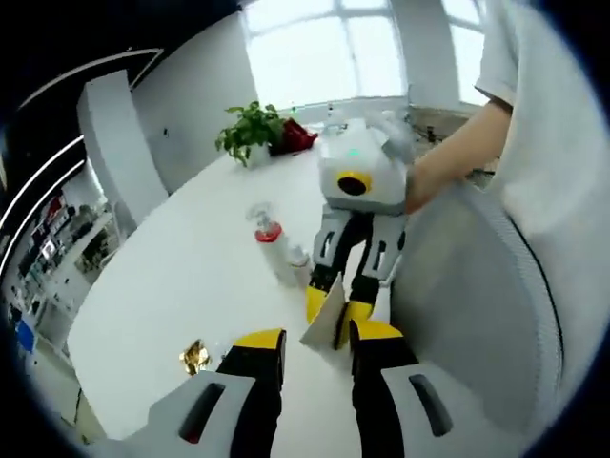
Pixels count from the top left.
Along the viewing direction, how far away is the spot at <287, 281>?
14.6 in
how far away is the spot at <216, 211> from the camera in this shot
27.9 in
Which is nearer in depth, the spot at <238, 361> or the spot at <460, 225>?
the spot at <238, 361>
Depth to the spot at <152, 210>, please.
89.7 in
